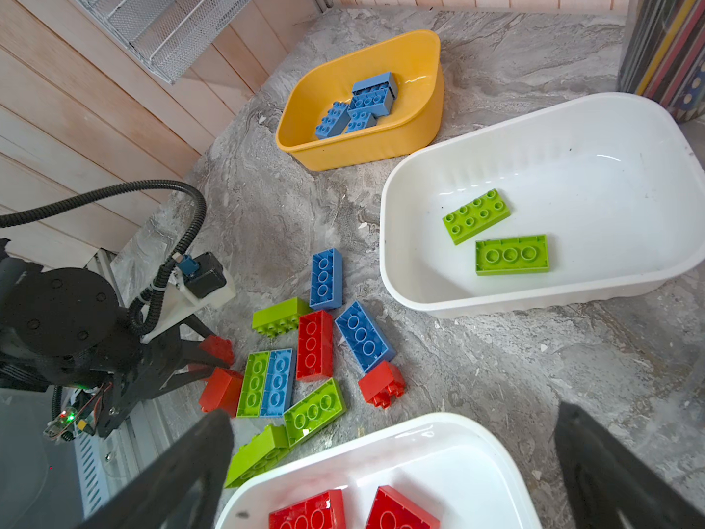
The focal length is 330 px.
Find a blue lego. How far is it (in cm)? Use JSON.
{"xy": [327, 261], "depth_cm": 38.9}
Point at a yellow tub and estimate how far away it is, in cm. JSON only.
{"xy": [406, 56], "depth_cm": 47.6}
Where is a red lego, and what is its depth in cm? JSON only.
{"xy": [383, 385], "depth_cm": 28.7}
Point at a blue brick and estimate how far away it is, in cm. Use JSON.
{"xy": [278, 382], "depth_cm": 36.0}
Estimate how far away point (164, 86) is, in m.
0.673
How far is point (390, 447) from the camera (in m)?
0.254
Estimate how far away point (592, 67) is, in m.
0.380
